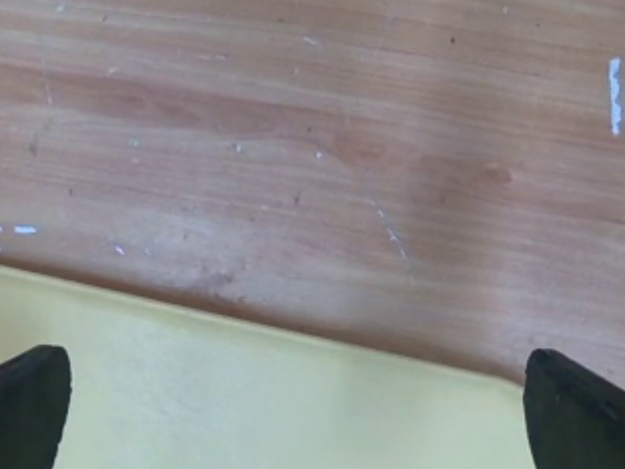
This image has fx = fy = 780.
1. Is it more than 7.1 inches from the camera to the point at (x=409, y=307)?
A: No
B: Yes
B: Yes
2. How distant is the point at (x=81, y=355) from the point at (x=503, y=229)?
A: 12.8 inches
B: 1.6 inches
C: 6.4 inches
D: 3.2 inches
C: 6.4 inches
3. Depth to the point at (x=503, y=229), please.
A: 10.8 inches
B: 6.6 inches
A: 10.8 inches
